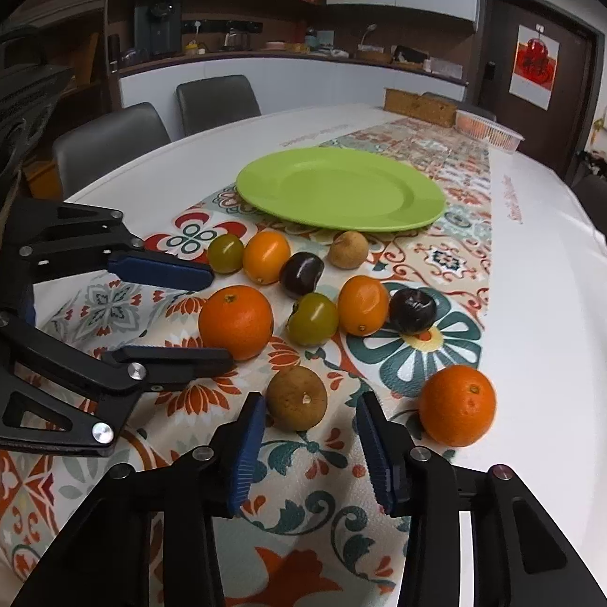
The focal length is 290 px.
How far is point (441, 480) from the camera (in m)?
0.063
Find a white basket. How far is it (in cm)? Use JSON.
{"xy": [471, 125], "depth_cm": 66.4}
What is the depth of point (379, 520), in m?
0.102
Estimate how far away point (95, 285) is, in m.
0.188
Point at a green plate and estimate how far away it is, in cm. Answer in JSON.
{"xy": [339, 188], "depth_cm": 28.6}
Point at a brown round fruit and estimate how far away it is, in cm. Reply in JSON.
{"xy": [295, 395], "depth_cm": 11.6}
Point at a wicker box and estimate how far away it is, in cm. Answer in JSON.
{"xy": [435, 110], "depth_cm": 72.5}
